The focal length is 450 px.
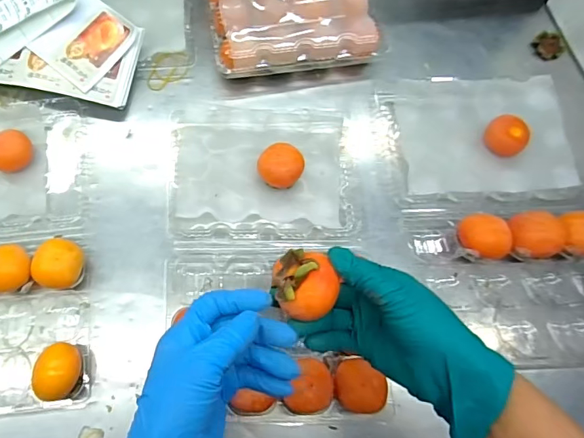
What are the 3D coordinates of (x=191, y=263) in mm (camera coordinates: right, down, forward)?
(-114, 50, 491)

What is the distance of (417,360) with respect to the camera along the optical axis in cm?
33.1

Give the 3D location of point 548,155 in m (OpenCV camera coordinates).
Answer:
(0.303, -0.079, 0.597)

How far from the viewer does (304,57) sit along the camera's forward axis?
574 mm

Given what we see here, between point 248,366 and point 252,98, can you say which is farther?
point 252,98

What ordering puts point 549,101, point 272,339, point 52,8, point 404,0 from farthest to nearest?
point 404,0, point 549,101, point 52,8, point 272,339

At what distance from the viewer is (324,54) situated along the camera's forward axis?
0.577m

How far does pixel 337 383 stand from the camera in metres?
0.453

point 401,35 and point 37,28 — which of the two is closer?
point 37,28

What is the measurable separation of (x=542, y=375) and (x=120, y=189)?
1.653ft

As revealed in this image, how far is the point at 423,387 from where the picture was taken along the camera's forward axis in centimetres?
33.4

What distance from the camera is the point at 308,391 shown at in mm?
434

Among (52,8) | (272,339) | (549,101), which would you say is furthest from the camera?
(549,101)

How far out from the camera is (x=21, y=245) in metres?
0.452

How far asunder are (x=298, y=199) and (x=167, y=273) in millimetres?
179

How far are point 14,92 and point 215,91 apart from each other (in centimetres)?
26.6

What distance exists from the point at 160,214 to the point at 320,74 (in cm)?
28.6

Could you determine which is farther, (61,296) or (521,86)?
(521,86)

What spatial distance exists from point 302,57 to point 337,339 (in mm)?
366

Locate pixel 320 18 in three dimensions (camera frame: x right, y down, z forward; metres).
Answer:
(0.033, -0.256, 0.572)

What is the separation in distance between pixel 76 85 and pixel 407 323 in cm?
44.8

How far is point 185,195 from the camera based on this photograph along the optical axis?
0.494m

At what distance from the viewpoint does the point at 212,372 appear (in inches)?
11.01
